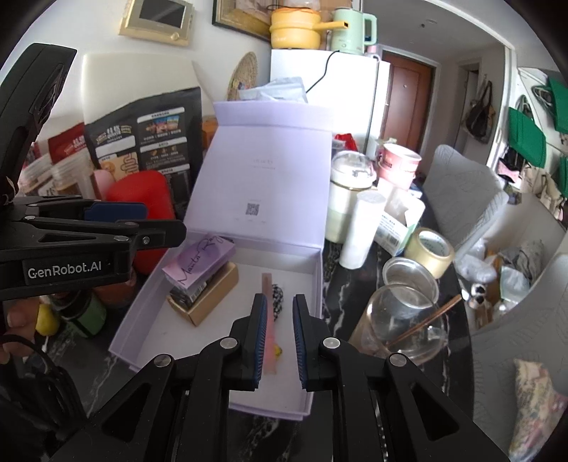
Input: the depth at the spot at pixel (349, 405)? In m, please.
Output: 0.047 m.
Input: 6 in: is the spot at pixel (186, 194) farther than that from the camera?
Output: Yes.
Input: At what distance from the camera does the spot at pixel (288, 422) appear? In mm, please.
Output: 179 mm.
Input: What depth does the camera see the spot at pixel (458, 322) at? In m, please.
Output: 0.267 m.
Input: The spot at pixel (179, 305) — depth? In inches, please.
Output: 9.6 in.
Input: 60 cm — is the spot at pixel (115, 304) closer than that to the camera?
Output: Yes.
